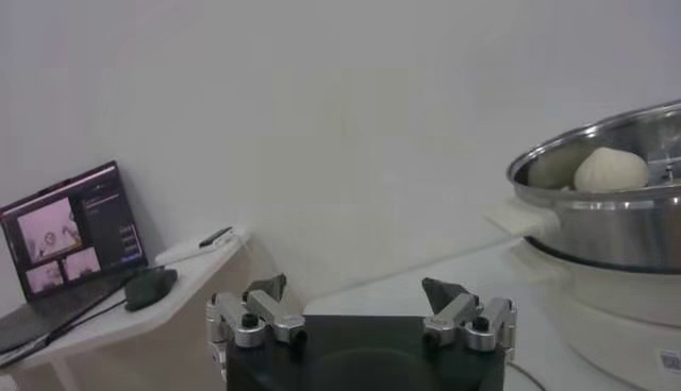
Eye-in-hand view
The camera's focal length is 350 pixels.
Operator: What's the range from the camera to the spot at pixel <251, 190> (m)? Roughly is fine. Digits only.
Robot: 0.77
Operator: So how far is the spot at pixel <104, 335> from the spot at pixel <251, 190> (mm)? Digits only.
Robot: 382
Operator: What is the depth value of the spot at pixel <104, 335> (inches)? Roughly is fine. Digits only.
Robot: 19
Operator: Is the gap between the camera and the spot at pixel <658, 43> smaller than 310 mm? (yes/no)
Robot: no
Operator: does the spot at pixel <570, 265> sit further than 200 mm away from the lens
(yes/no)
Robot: yes
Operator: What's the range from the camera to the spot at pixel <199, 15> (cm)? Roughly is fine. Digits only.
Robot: 70
